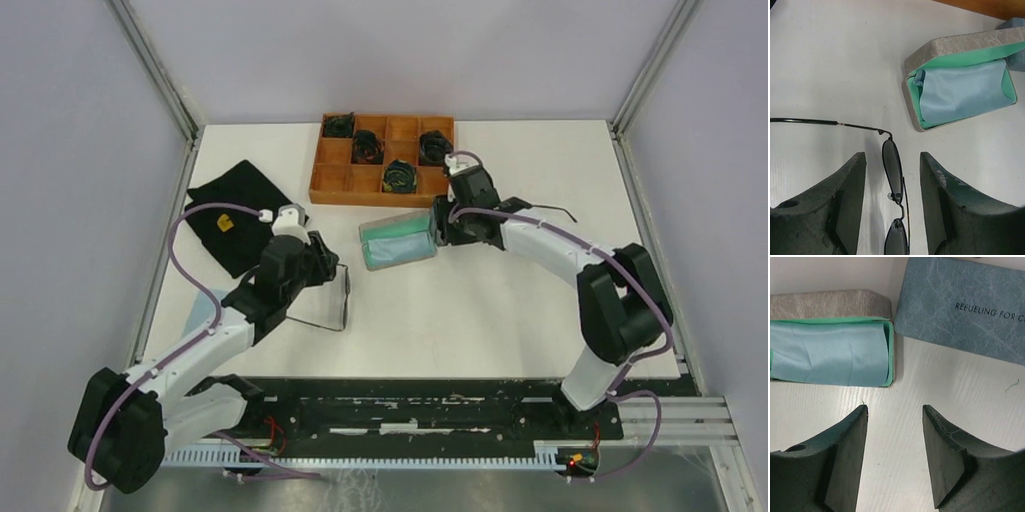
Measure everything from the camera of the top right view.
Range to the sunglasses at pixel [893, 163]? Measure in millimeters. About 222 mm
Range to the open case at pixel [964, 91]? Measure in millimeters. About 301 mm
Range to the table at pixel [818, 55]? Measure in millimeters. About 247 mm
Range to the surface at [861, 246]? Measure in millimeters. About 238 mm
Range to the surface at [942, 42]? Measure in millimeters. About 210 mm
